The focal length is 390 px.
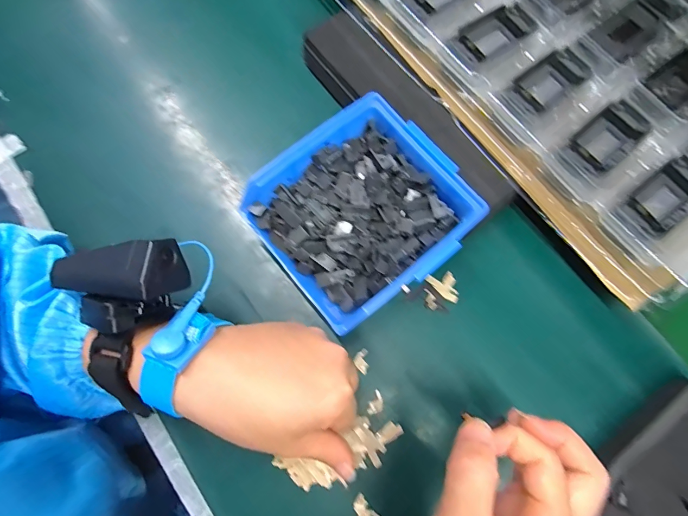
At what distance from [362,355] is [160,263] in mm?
166

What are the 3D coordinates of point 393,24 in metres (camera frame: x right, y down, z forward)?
(0.041, -0.195, 0.326)

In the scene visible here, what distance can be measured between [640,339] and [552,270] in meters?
0.081

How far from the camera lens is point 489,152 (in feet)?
1.014

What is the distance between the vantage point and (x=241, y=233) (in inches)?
12.68

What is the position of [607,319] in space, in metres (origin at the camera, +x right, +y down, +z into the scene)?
(0.210, 0.049, 0.312)

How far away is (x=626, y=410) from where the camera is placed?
0.290 metres

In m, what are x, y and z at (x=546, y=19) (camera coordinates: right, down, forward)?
(0.166, -0.195, 0.321)

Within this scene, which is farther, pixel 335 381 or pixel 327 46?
pixel 327 46

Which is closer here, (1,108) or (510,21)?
(510,21)

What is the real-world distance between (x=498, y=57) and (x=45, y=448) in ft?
1.331

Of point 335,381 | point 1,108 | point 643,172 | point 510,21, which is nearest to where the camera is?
point 335,381

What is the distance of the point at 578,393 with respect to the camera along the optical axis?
29.8cm

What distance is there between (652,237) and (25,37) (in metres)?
0.574

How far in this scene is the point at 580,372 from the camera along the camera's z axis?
304mm

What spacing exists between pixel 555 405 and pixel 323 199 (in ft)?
0.768

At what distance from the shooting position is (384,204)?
0.973 ft

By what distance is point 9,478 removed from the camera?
19.7cm

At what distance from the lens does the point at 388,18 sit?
0.326m

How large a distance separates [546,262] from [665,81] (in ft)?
0.551

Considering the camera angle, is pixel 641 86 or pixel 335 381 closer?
pixel 335 381

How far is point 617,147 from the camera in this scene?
290mm

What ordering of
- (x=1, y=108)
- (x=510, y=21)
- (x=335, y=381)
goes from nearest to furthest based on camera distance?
(x=335, y=381) < (x=510, y=21) < (x=1, y=108)
